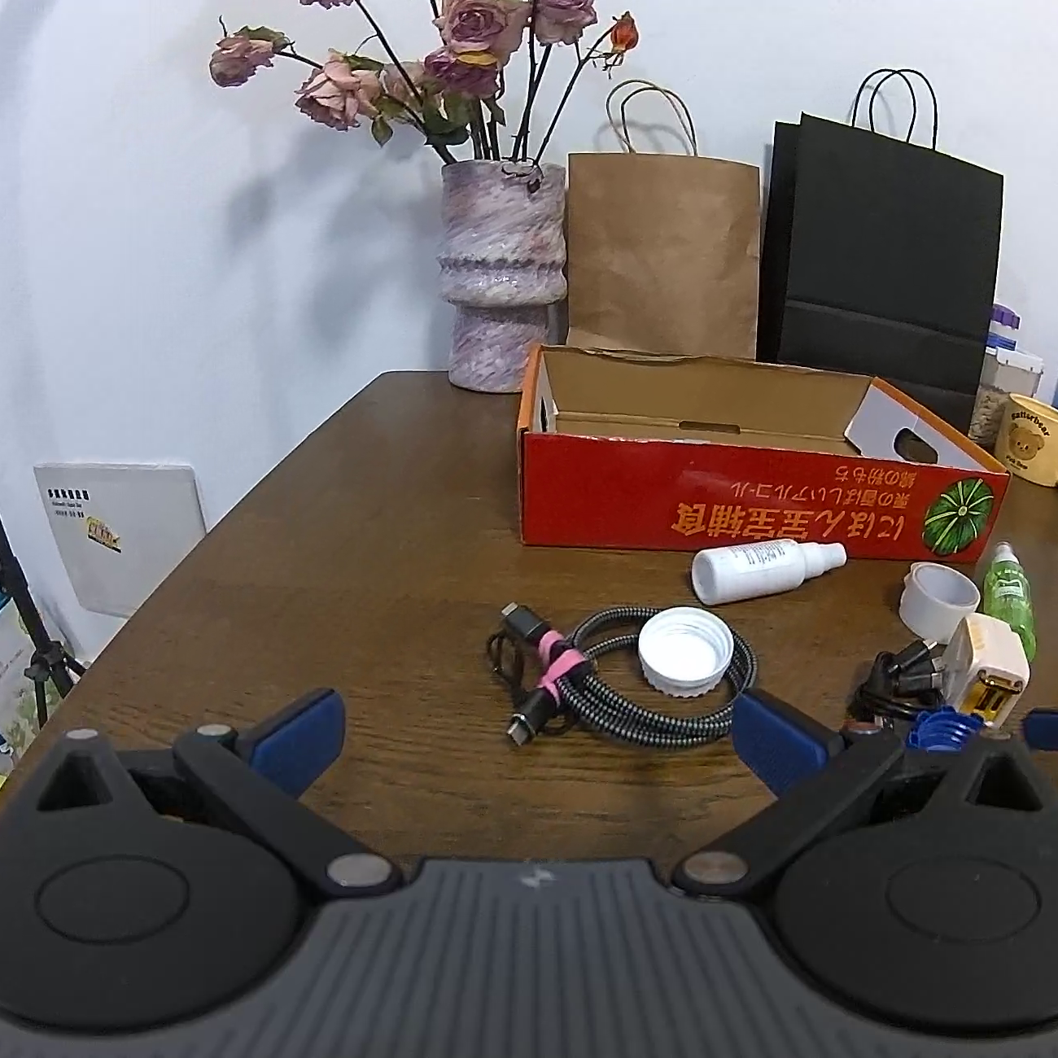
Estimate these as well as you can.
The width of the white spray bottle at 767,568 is 3 cm.
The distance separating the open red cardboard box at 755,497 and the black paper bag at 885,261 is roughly 38 cm.
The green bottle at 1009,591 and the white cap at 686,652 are 20 cm apart.
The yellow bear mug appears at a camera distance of 48 cm.
